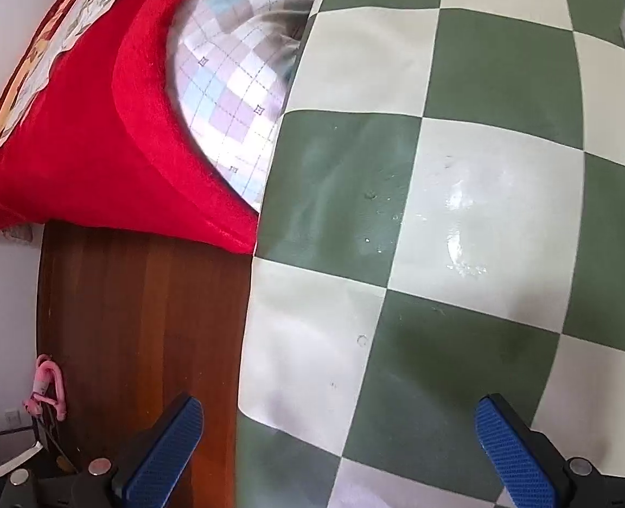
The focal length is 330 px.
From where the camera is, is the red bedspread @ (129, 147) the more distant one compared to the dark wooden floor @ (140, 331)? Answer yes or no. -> No
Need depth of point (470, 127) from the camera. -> Approx. 128 mm
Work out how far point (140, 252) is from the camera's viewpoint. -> Approx. 897 mm
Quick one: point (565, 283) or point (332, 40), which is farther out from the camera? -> Point (332, 40)
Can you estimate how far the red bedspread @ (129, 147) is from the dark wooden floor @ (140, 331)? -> Approx. 787 mm
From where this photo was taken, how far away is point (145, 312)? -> Approx. 857 mm
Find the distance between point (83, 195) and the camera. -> Approx. 354 mm
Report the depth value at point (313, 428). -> Approx. 139 mm
